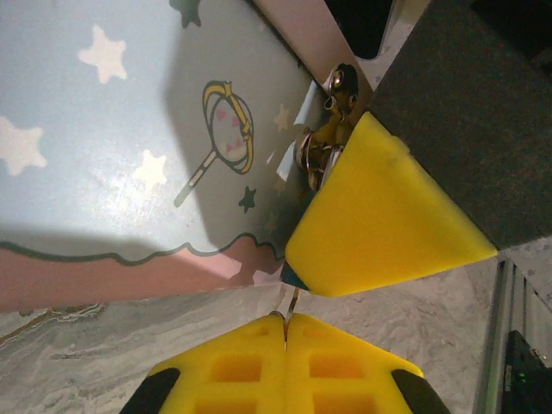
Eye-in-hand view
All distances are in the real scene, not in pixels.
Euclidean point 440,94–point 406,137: 10 millimeters.
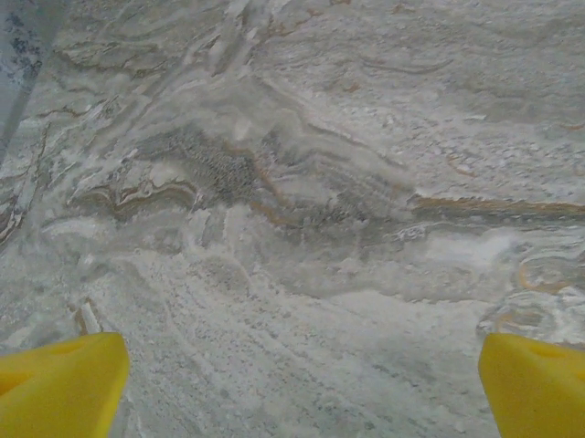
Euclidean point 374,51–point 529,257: 138 millimeters.
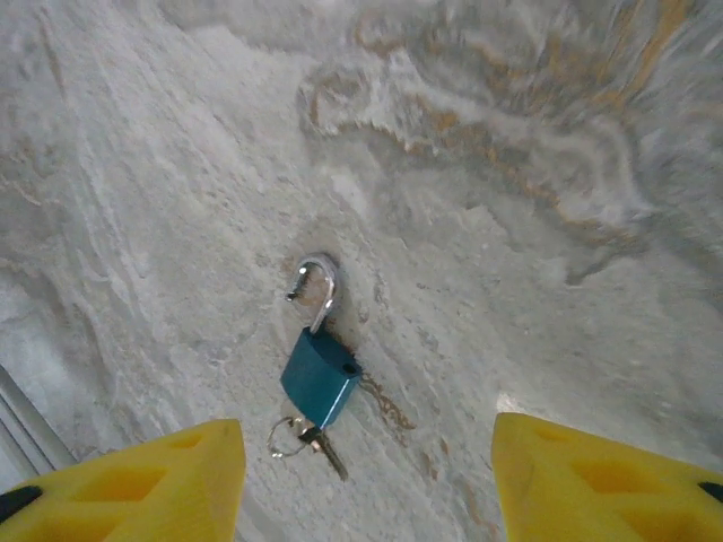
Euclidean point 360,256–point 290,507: 113 millimeters.
